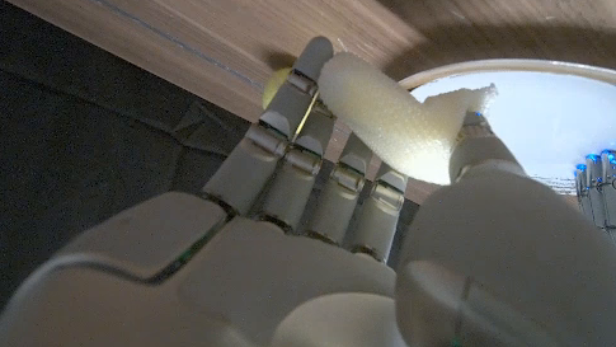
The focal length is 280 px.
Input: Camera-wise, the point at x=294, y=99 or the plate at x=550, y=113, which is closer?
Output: point at x=294, y=99
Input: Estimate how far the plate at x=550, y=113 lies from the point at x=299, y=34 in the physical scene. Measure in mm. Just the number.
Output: 205
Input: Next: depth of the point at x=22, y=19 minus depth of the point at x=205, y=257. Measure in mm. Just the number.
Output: 477
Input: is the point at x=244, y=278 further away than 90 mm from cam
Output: no
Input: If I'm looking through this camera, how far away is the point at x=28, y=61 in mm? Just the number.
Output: 546
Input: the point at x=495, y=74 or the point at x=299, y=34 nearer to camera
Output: point at x=495, y=74
